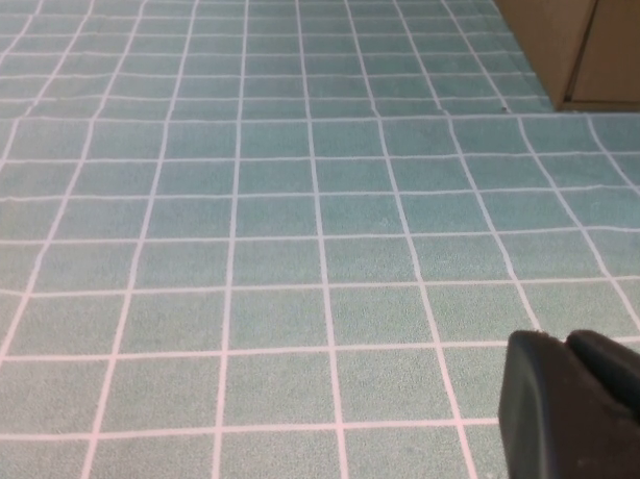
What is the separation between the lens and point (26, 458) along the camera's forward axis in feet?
0.717

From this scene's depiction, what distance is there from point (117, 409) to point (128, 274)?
75mm

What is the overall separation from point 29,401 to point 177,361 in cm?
5.5

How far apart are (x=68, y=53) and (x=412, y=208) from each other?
0.981 feet

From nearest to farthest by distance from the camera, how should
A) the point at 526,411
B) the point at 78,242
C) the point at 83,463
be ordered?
the point at 526,411, the point at 83,463, the point at 78,242

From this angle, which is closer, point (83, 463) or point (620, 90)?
point (83, 463)

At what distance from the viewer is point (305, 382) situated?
0.811ft

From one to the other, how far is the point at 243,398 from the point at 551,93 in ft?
1.023

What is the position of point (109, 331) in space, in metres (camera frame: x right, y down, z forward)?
(-0.088, 0.039, 0.264)

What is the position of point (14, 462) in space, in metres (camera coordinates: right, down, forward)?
(-0.105, 0.077, 0.217)

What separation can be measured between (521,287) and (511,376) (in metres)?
0.189

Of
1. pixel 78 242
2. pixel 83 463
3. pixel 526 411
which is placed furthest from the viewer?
pixel 78 242

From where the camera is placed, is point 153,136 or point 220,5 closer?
point 153,136

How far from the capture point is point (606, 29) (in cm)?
39.0

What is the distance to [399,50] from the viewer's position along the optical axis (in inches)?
19.55

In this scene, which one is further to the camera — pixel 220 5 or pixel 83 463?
pixel 220 5

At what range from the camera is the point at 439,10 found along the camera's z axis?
564mm

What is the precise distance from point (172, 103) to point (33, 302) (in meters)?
0.188

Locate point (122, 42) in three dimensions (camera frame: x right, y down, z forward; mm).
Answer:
(-153, -153, 492)

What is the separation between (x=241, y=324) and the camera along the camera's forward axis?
270 mm

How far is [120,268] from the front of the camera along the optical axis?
29.5cm

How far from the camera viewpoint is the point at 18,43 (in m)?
0.485

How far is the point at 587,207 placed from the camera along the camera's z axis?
343 millimetres
